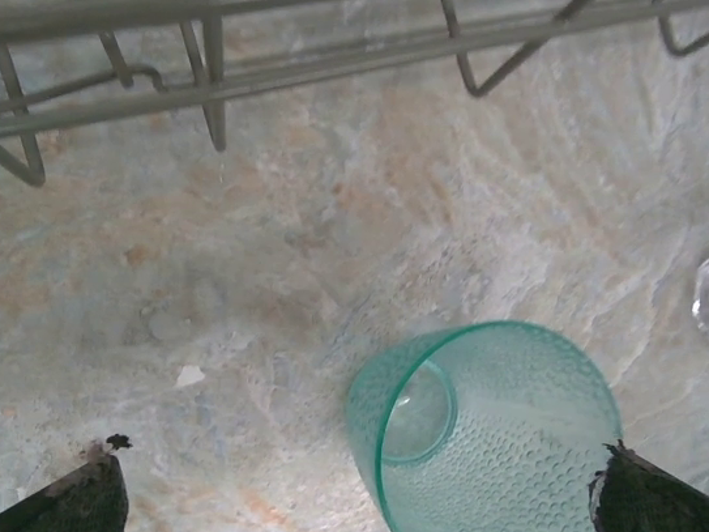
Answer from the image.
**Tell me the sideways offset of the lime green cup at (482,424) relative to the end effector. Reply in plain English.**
I need to move sideways to line up with the lime green cup at (482,424), and the move is 53 mm right.

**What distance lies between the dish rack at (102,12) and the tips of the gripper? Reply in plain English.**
The dish rack at (102,12) lies roughly 227 mm from the fingertips.

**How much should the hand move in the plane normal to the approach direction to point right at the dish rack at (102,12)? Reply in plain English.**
Aligning the claw with the dish rack at (102,12) in the gripper's frame takes 111 mm left and 85 mm up.

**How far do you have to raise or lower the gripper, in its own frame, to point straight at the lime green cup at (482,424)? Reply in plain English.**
The up/down move of the end effector in its own frame that lines it up with the lime green cup at (482,424) is 77 mm down.

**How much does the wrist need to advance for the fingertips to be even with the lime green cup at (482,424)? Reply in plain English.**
Ignoring sideways offset, the lime green cup at (482,424) is ahead of the fingertips along the gripper's pointing direction by 107 mm.

